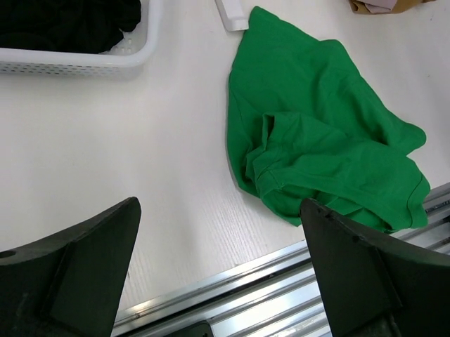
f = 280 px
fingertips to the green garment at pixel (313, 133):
28 cm
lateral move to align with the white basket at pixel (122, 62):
11 cm to the left
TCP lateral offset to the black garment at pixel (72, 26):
19 cm to the left
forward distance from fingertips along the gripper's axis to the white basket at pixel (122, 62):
20 cm
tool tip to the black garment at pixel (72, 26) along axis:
27 cm
